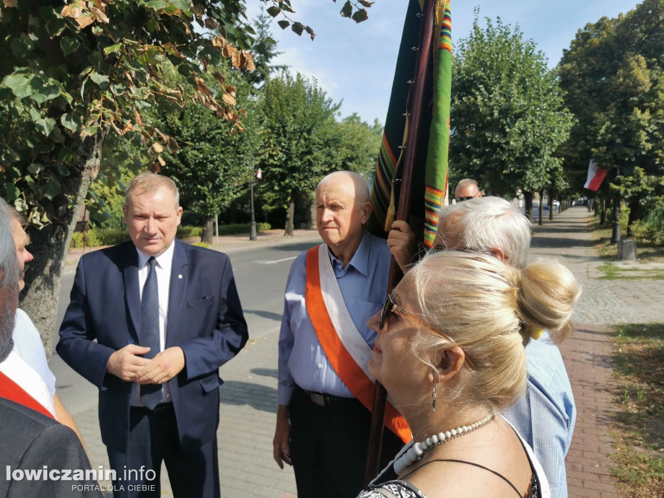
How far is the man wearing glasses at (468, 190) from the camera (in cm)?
537.1
